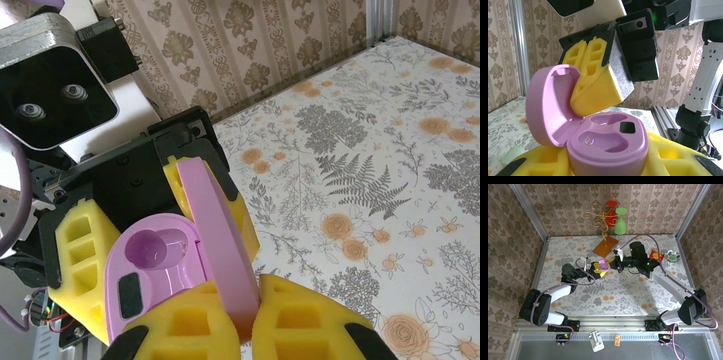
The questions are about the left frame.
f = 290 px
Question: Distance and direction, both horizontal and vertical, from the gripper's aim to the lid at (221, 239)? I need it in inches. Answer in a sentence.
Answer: Move 0.3 inches to the left and 1.0 inches up to align with the lid at (221, 239).

